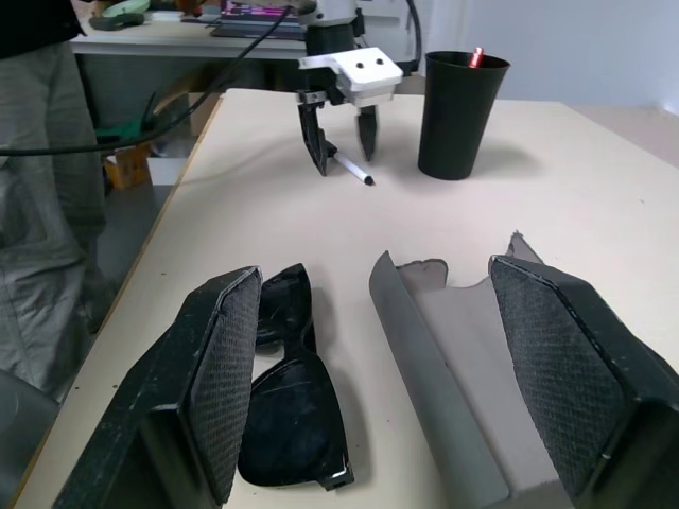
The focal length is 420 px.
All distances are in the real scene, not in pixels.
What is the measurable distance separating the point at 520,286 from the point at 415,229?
0.274m

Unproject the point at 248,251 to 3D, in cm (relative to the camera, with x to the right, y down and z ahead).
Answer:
(-6.3, -0.3, 32.2)

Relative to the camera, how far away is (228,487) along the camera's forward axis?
7.3 centimetres

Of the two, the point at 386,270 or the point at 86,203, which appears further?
the point at 86,203

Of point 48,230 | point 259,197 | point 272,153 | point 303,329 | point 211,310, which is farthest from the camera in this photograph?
point 48,230

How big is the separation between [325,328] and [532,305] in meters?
0.188

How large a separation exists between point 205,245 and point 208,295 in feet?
0.868

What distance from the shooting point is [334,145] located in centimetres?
50.0

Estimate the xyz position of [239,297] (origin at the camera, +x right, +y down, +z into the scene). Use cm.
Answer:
(-1.8, 0.8, 8.3)

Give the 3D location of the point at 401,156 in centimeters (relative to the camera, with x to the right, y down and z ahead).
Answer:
(8.2, -11.5, 48.3)

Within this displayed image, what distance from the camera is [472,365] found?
23.3 cm

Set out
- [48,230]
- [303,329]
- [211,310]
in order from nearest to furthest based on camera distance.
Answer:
[211,310]
[303,329]
[48,230]

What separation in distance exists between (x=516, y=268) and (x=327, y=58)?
0.335 meters

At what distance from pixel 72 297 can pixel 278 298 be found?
0.840 metres

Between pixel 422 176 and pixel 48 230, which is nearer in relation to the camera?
pixel 422 176

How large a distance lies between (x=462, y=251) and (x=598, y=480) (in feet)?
0.914

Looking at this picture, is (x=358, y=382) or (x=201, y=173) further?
(x=201, y=173)

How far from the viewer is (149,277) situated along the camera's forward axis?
0.296m

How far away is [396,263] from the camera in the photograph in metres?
0.317

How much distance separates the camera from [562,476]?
0.072 meters

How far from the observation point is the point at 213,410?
0.066 m

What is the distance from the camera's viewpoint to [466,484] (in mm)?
167

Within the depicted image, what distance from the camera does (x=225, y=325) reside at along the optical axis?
0.074m
